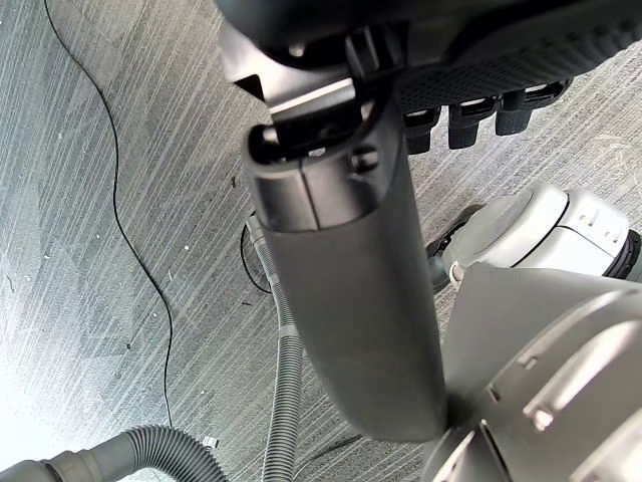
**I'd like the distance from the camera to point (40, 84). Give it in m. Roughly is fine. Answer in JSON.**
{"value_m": 0.84}

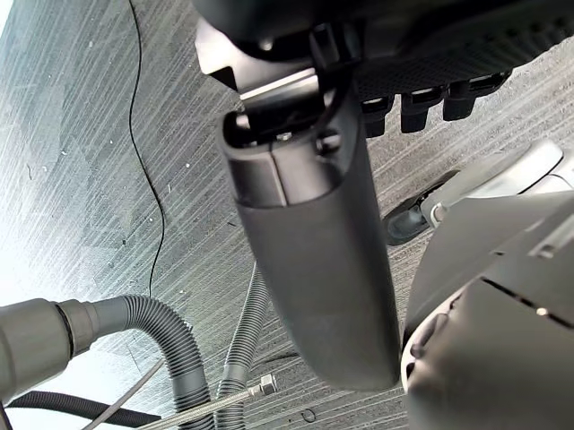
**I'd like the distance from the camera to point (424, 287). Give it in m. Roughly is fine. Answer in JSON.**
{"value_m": 0.10}

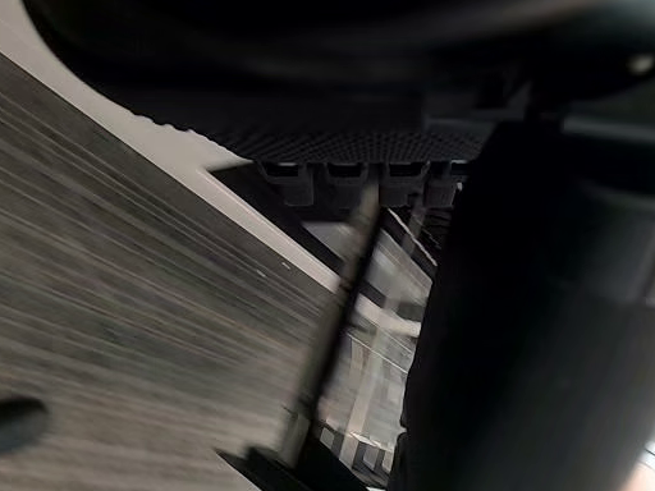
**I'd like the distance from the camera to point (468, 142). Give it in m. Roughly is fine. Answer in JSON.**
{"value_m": 0.06}

